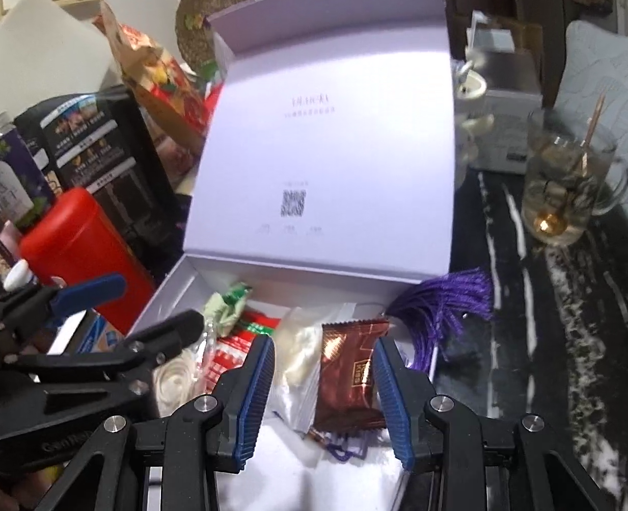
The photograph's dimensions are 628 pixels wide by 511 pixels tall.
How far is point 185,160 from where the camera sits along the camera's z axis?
1.275 feet

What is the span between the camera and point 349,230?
20.6 cm

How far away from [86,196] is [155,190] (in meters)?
0.093

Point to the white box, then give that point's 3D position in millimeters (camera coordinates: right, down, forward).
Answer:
[162, 292], at (-131, 32, 249)

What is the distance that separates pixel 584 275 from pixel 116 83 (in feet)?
2.328

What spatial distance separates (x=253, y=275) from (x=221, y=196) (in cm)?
7.5

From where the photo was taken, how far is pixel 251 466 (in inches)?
6.96

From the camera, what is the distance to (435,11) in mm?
191

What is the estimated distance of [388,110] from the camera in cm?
20.5

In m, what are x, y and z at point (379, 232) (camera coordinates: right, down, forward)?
(0.042, -0.015, 0.198)

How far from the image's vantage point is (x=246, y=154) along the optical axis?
25.4cm

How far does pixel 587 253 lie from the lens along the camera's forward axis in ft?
0.713

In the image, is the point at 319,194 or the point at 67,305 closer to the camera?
the point at 67,305

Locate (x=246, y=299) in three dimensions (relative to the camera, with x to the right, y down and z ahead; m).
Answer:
(-0.060, 0.039, 0.274)

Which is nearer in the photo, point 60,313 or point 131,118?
point 60,313

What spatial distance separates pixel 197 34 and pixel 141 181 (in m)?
0.334

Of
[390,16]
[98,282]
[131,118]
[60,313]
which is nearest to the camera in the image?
[60,313]

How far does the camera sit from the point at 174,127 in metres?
0.303
